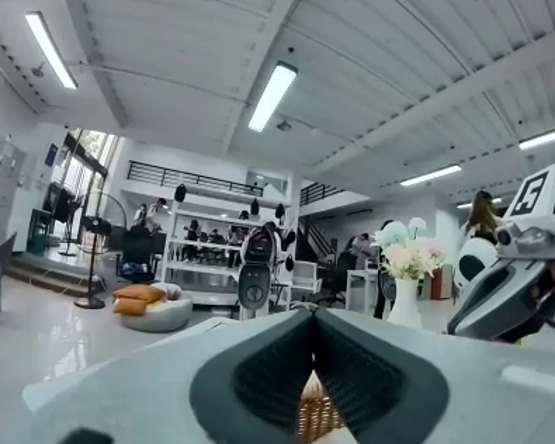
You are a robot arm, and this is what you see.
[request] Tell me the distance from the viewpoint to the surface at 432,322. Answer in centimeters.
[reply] Around 284.7 cm
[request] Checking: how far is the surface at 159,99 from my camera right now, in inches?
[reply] Around 106.1 in
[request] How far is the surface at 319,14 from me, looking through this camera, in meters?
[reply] Around 1.294 m
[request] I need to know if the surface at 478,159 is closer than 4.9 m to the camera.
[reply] Yes
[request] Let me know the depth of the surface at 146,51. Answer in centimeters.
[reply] Around 181.2 cm
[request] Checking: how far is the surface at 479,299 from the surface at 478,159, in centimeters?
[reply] Around 453.7 cm
